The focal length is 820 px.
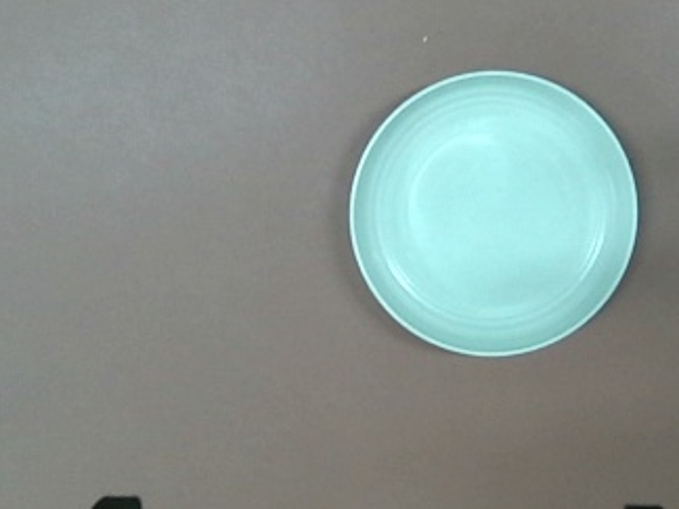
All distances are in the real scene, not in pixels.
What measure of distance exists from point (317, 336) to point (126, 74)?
21.4 centimetres

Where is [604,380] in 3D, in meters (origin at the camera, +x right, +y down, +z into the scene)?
(0.181, 0.086, 0.538)

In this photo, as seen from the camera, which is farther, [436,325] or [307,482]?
[307,482]

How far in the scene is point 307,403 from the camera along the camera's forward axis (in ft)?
1.88

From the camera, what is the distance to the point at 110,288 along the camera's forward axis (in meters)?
0.58

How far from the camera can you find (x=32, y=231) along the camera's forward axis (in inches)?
22.74

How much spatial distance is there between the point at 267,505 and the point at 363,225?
216 millimetres

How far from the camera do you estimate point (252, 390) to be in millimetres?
576

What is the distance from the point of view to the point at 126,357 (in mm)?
583

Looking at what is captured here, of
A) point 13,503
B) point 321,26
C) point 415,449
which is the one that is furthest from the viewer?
point 13,503

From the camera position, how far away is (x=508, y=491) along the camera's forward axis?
561 millimetres

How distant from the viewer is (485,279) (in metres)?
0.54

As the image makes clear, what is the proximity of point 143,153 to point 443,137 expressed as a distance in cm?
19.9

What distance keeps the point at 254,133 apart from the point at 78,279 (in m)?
0.16

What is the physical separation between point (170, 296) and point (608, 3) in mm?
348

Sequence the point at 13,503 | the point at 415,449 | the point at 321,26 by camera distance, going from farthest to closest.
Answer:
the point at 13,503, the point at 415,449, the point at 321,26

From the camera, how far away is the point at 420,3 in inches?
20.21

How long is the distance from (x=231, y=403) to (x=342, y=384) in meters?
0.08

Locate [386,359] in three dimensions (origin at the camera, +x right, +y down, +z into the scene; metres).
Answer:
(0.033, 0.072, 0.558)

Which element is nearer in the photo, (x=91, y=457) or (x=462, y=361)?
(x=462, y=361)

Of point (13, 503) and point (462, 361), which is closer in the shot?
point (462, 361)

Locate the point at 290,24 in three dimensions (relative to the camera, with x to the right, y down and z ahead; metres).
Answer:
(-0.031, -0.148, 0.528)

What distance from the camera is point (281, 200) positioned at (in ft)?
1.81
